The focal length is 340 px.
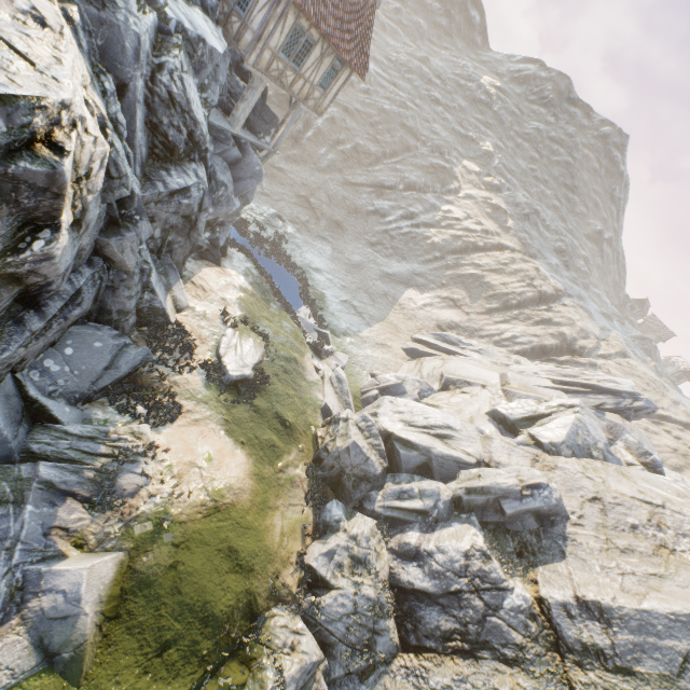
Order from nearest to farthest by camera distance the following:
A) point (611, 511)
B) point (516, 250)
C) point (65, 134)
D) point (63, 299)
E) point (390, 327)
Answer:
1. point (65, 134)
2. point (63, 299)
3. point (611, 511)
4. point (390, 327)
5. point (516, 250)

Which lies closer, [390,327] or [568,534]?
[568,534]

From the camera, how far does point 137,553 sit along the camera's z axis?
8.05 m

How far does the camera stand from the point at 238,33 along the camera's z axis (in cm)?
1516

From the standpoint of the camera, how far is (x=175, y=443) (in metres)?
10.5

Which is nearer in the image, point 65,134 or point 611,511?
point 65,134

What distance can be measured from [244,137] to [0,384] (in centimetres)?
1662

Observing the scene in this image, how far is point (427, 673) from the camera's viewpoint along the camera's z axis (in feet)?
34.9

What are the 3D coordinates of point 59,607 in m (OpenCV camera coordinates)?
(-5.44, 5.01, 6.58)

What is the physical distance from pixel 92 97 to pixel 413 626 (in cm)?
1646

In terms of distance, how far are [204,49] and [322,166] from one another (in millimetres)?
29040

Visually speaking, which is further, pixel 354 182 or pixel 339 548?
pixel 354 182

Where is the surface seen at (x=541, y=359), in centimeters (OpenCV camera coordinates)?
(2078, 154, 3644)

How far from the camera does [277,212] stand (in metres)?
31.2

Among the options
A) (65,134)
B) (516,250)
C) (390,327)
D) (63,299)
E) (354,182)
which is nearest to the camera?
(65,134)

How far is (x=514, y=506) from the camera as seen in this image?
45.4 ft

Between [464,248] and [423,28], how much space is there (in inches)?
2736

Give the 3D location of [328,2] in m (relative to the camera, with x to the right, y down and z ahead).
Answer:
(-0.75, -15.46, 15.58)

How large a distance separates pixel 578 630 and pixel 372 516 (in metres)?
7.41

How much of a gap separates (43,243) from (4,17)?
2.72 m

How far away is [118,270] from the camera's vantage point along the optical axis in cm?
932

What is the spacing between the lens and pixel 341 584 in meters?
11.6

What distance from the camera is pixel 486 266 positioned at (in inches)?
1697
